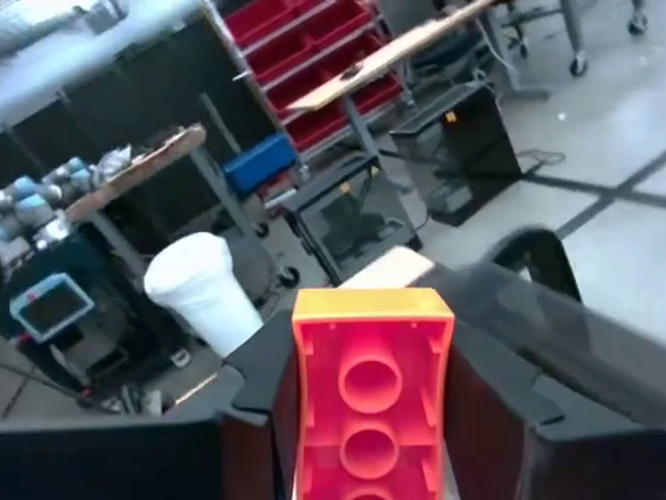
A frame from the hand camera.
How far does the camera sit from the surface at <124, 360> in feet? 7.5 feet
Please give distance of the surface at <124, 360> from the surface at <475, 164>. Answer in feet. 6.7 feet
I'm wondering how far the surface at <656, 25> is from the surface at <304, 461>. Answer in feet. 13.2 feet
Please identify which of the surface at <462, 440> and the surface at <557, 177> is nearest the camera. The surface at <462, 440>
